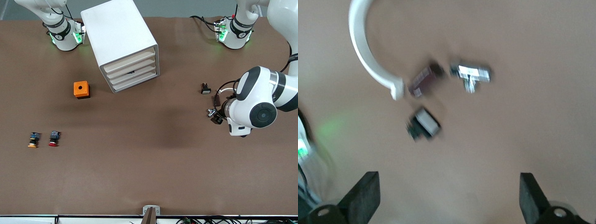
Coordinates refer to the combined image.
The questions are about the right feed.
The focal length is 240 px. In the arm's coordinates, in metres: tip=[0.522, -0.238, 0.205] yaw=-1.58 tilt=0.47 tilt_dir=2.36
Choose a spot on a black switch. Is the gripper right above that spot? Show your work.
Black switch: pixel (422, 123)
Going straight down, the gripper lands at: (506, 81)
Offset right in the picture ~ -0.133 m
Offset up in the picture ~ -0.082 m
Picture right, in the arm's axes = (cos(yaw), sin(yaw)) = (cos(-1.58), sin(-1.58)) = (-0.009, -1.000)
Picture up, in the arm's axes = (-sin(yaw), cos(yaw)) = (1.000, -0.009)
Move = offset right * picture right + offset up * picture up = -0.133 * (-0.009, -1.000) + (-0.082) * (1.000, -0.009) = (-0.081, 0.134) m
Goal = tip + move = (0.522, -0.238) + (-0.081, 0.134) = (0.441, -0.104) m
Distance to move = sqrt((-0.081)**2 + 0.134**2) = 0.157 m
Lined up (within 0.02 m)? 0.157 >= 0.02, so no
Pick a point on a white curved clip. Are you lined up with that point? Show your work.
White curved clip: pixel (357, 27)
Going straight down, the gripper lands at: (506, 81)
Offset right in the picture ~ -0.244 m
Offset up in the picture ~ 0.071 m
Picture right, in the arm's axes = (cos(yaw), sin(yaw)) = (cos(-1.58), sin(-1.58)) = (-0.009, -1.000)
Picture up, in the arm's axes = (-sin(yaw), cos(yaw)) = (1.000, -0.009)
Move = offset right * picture right + offset up * picture up = -0.244 * (-0.009, -1.000) + 0.071 * (1.000, -0.009) = (0.073, 0.243) m
Goal = tip + move = (0.522, -0.238) + (0.073, 0.243) = (0.595, 0.005) m
Distance to move = sqrt(0.073**2 + 0.243**2) = 0.254 m
Lined up (within 0.02 m)? 0.254 >= 0.02, so no
